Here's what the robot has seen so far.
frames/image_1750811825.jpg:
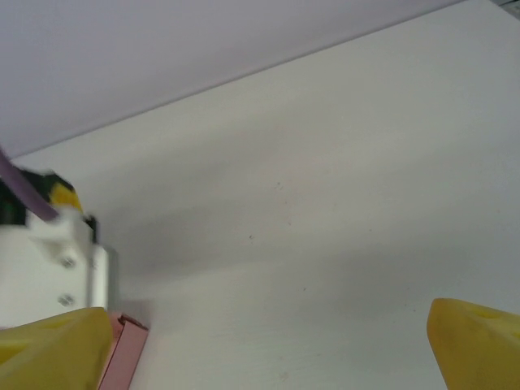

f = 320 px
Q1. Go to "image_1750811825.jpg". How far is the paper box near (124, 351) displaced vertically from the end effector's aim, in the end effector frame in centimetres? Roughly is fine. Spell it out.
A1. Down: eighteen centimetres.

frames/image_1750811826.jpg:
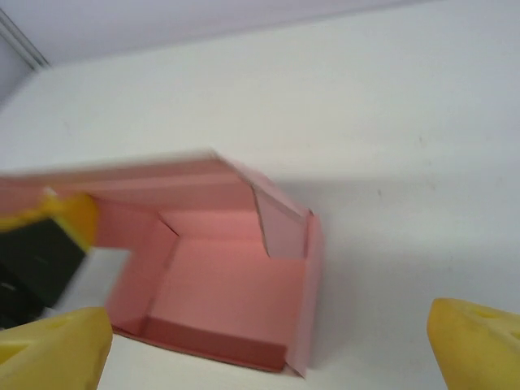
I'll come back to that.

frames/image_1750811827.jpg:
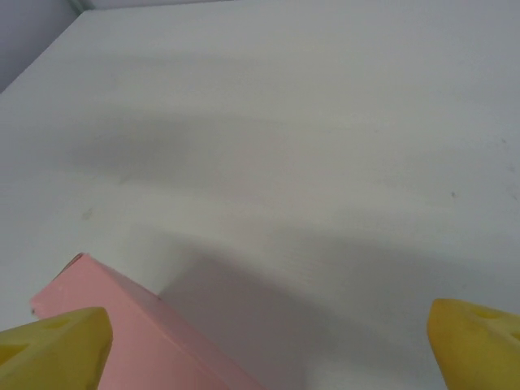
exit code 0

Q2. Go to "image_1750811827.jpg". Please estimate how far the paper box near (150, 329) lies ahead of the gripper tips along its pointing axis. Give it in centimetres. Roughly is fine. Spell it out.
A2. Five centimetres.

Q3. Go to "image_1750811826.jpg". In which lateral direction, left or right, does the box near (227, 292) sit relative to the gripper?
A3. Left.

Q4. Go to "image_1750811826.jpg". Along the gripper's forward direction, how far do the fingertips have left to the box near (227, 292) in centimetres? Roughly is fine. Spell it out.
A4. Thirteen centimetres.

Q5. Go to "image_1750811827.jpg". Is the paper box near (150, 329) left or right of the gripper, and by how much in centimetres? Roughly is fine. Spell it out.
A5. Left: six centimetres.

